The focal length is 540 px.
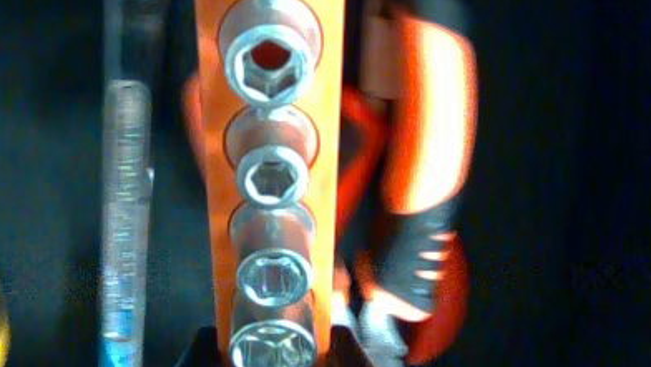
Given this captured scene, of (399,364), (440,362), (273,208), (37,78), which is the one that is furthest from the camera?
(440,362)

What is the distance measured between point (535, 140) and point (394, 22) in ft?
0.177

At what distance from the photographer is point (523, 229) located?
5.77 inches

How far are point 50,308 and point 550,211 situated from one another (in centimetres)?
13.8

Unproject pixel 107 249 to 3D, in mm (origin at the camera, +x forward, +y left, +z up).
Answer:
(129, 54, -16)

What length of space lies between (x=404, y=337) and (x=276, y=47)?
8.6 cm

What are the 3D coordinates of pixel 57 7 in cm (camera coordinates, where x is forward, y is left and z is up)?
(10.8, 5.7, 3.7)

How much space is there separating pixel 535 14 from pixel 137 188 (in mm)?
98

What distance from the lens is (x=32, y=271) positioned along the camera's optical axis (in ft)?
0.461

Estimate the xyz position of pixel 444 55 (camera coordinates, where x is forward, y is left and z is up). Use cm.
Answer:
(9.8, -2.1, 2.3)

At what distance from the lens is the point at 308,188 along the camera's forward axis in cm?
7.8

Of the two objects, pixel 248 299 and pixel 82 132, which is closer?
pixel 248 299

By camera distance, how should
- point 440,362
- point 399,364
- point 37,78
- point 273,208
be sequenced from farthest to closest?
point 440,362, point 399,364, point 37,78, point 273,208

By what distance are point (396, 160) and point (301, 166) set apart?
42mm

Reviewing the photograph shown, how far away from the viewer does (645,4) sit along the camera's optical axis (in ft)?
0.336

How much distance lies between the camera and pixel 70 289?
5.67 inches

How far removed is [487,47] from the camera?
0.400 feet

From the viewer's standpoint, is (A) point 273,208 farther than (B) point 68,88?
No

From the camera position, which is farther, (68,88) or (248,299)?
(68,88)

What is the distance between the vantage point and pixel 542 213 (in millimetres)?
145

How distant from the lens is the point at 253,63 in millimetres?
69

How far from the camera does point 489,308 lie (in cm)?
15.9

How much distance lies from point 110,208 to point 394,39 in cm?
7.6
